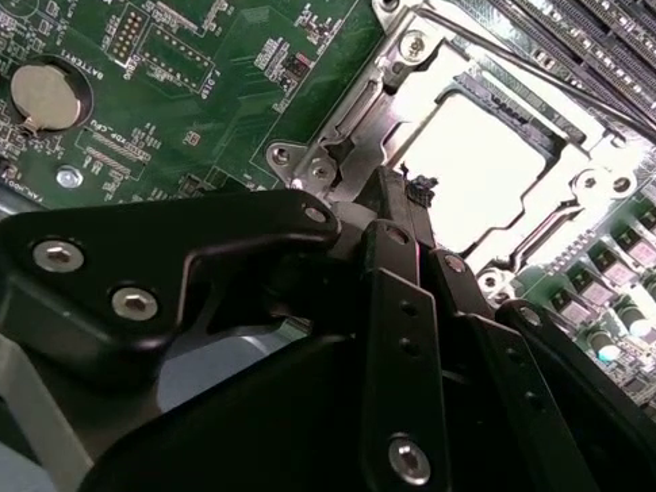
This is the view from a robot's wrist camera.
- I'd like to know the distance between the point at <597, 253> and the point at <215, 204>. (Unit: cm) Format: JSON
- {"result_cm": 14.1}
- Would you say the point at <422, 327> sits under 4 cm away from the camera? Format: JSON
- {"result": false}
- Please compare the point at <597, 253> and the point at <215, 204> and say which is nearer to the camera. Format: JSON
- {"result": "point at <215, 204>"}
